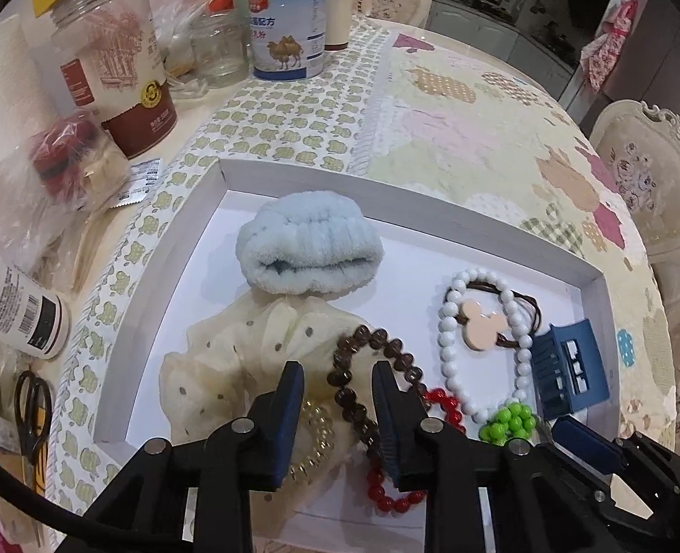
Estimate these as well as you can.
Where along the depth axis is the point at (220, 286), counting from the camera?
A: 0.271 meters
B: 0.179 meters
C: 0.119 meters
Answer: B
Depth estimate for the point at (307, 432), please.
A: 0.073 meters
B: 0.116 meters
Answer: B
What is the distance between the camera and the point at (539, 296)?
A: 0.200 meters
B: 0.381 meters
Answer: A
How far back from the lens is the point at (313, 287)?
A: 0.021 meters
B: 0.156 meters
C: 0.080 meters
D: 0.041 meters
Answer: B
